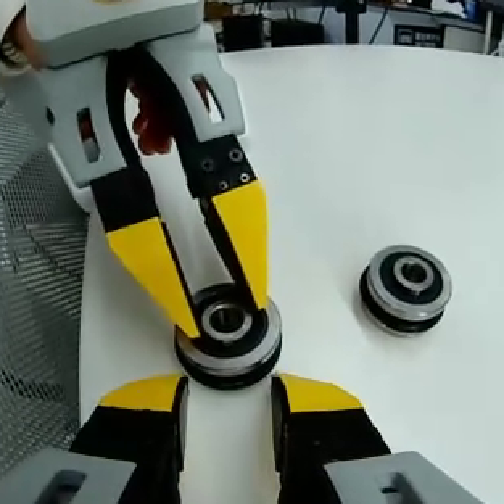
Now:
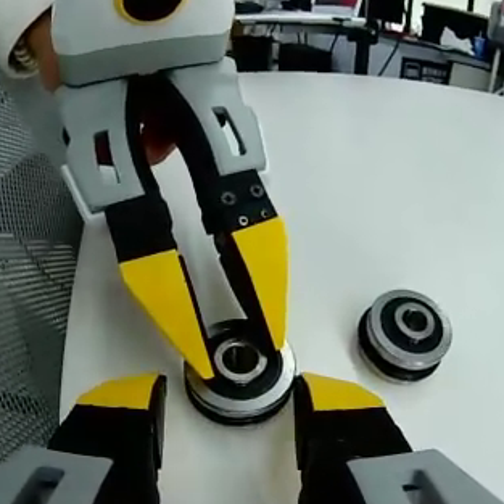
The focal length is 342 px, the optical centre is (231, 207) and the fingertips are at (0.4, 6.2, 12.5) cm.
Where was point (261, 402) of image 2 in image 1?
[248, 359]
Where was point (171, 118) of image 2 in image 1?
[152, 90]
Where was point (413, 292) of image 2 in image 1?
[410, 246]
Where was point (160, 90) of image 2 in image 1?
[139, 64]
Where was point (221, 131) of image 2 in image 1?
[200, 98]
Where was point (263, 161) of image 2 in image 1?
[241, 126]
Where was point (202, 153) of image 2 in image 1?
[182, 122]
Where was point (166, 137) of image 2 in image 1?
[149, 110]
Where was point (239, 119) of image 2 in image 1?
[217, 85]
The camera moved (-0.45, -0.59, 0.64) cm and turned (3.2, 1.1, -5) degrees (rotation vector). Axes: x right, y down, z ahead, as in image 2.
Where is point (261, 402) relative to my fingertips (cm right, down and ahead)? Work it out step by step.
In image 1: (248, 359)
Lens distortion: too large to triangulate
Depth by eye ≈ 10.6 cm
Right of the camera ≈ 1.0 cm
Down from the camera ≈ 6.9 cm
Offset = (right, down, depth) - fingertips = (1.0, 6.9, 10.6) - (0.4, 6.2, 12.5) = (0.6, 0.7, -1.9) cm
Would closing now pinch that exact spot? yes
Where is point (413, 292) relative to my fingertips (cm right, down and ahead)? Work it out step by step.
In image 1: (410, 246)
Lens distortion: too large to triangulate
Depth by eye ≈ 13.9 cm
Right of the camera ≈ 8.4 cm
Down from the camera ≈ 3.9 cm
Offset = (right, down, depth) - fingertips = (8.4, 3.9, 13.9) - (0.4, 6.2, 12.5) = (8.0, -2.3, 1.4) cm
Would closing now pinch that exact spot? no
